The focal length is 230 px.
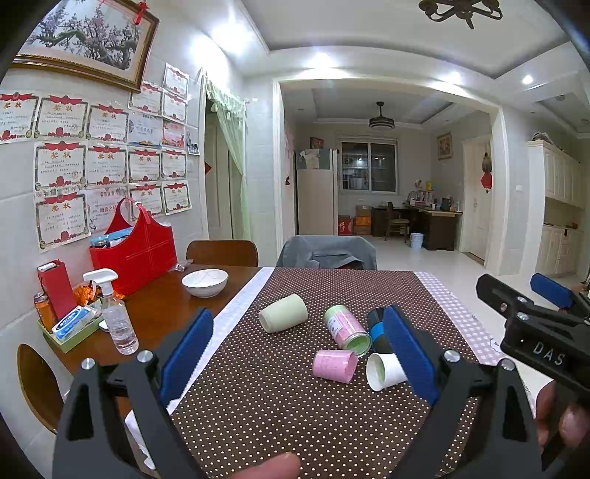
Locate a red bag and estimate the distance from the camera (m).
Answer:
[138, 251], 0.764 m

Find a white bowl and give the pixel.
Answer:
[205,282]

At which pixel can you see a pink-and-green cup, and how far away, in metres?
(347, 327), 0.449 metres

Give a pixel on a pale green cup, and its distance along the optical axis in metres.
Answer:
[283, 313], 0.528 metres

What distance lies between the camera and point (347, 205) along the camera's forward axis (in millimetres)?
5178

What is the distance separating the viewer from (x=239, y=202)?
8.208 ft

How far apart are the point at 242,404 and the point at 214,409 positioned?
53mm

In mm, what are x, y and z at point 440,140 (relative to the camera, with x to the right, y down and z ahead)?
(3126, -2313, 3820)

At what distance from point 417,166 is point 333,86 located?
3324mm

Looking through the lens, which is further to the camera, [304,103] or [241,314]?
[304,103]

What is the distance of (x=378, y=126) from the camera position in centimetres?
339.7

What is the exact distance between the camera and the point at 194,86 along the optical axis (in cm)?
127.7

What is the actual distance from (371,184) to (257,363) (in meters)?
5.183

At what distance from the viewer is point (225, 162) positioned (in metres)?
2.376

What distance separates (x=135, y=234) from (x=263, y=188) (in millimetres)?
1915

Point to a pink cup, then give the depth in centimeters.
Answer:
(335,366), 35.6 centimeters

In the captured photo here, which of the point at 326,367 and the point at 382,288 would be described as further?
the point at 382,288

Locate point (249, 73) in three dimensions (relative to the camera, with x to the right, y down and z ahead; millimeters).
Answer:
(-573, -2084, 2101)

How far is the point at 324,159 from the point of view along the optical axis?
3.843 metres

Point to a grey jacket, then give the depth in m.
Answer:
(326, 252), 1.193 m

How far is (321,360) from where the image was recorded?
0.372 m

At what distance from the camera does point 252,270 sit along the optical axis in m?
0.966

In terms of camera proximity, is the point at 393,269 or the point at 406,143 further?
the point at 406,143
